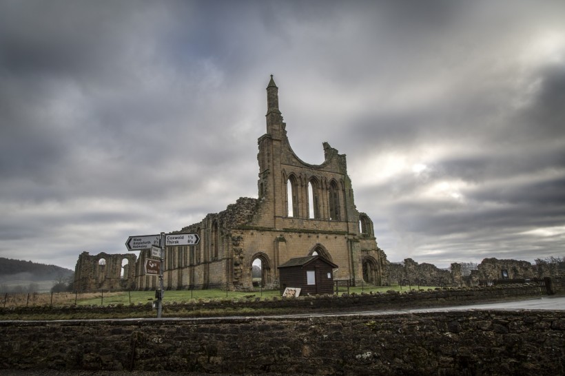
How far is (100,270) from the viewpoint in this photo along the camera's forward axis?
58.9 meters

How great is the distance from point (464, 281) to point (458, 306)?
27285mm

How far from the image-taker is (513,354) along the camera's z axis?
5934 millimetres

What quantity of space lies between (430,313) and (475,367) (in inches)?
39.7

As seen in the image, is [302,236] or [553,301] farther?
[302,236]

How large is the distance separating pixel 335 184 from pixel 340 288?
11.2 meters

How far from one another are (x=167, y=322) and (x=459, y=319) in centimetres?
533

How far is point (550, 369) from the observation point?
5684 millimetres

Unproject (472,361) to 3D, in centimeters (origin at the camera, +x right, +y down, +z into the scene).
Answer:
(306, 280, 610)

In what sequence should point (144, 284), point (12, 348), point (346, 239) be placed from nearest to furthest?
point (12, 348), point (346, 239), point (144, 284)

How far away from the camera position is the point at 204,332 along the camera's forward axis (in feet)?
23.4

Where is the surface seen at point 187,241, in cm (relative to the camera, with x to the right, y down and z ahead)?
(-274, 153, 1086)

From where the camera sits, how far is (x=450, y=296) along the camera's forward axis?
78.9 ft

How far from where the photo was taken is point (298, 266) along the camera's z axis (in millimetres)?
25734

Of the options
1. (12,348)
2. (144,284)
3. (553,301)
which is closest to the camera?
(12,348)

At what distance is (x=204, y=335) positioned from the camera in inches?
280

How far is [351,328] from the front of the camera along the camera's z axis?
21.9 ft

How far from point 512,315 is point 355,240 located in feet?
108

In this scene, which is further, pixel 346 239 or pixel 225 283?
pixel 346 239

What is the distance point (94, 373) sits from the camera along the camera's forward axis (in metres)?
7.23

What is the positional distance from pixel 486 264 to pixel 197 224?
35.0 m

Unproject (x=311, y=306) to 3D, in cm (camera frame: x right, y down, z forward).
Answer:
(153, 637, 2030)

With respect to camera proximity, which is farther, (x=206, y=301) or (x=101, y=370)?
(x=206, y=301)
